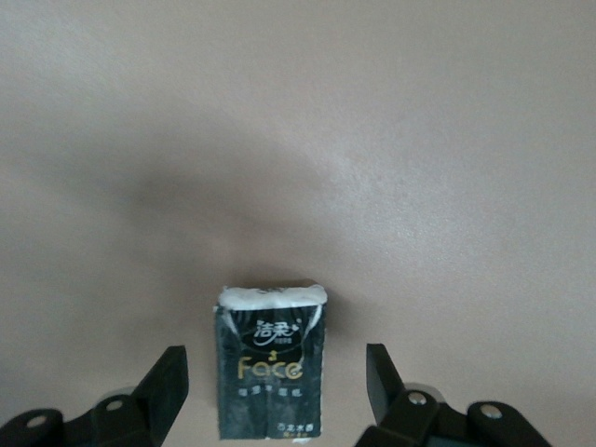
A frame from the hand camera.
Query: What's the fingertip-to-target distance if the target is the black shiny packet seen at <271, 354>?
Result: 0.3 inches.
